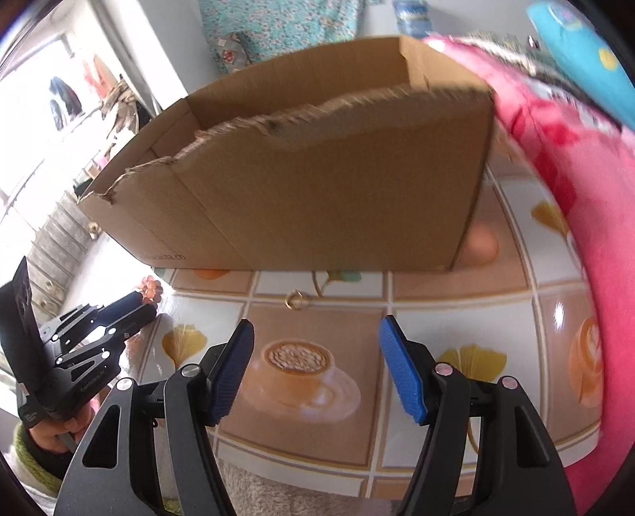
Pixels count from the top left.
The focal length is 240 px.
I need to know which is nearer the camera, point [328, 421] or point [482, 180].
Looking at point [328, 421] and point [482, 180], the camera sits closer to point [482, 180].

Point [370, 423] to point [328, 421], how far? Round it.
The segment joining point [370, 423] and point [328, 421] has a length of 0.02 m.

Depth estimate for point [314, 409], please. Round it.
Looking through the camera, point [314, 409] is about 0.12 m away.

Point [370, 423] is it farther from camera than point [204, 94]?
no

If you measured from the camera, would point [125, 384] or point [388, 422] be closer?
Checking point [125, 384] against point [388, 422], the one with less depth is point [125, 384].

